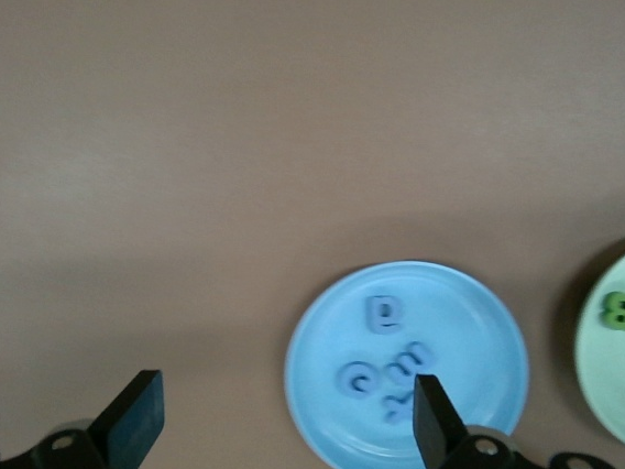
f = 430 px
Q: Camera-to-whole blue plate at column 489, row 327 range? Measure in millimetres.
A: 354 millimeters
Q: What depth would a depth sensor at the camera report for point column 172, row 277? Measure in millimetres.
A: 373 millimeters
Q: Tell me if point column 352, row 271 is beyond 500 millimeters from the camera.
A: No
Q: Camera distance of point column 54, row 144? Measure in millimetres.
A: 364 millimeters
Q: Where along the depth axis is point column 396, row 69, counting from the camera? Measure in millimetres.
A: 350 millimeters
